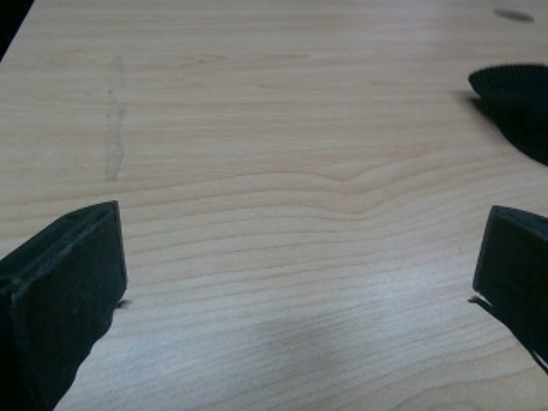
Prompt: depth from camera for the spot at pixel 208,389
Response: The depth is 121 millimetres.

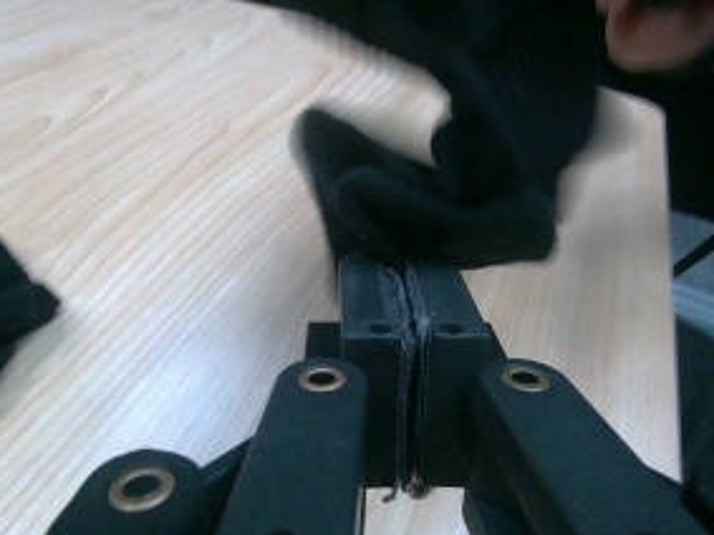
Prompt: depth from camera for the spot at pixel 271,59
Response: The depth is 424 millimetres.

